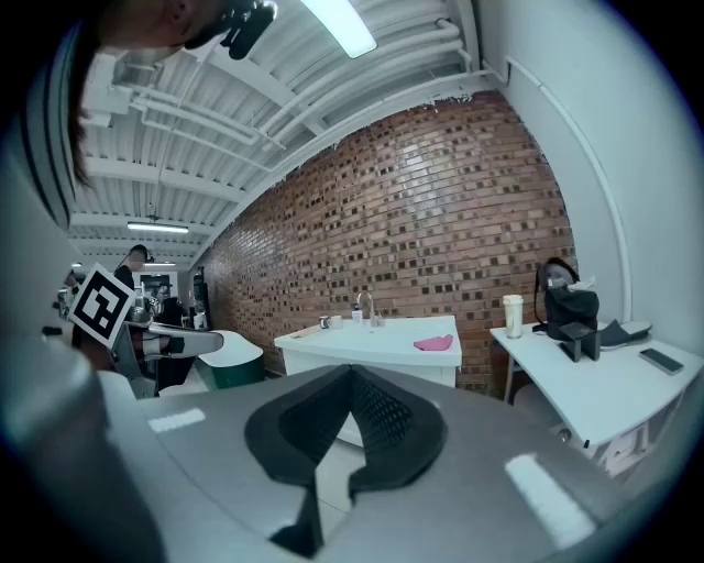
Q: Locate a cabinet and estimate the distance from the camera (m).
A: 367,343, 0.81m
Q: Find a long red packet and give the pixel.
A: This image doesn't seem to have a long red packet in it.
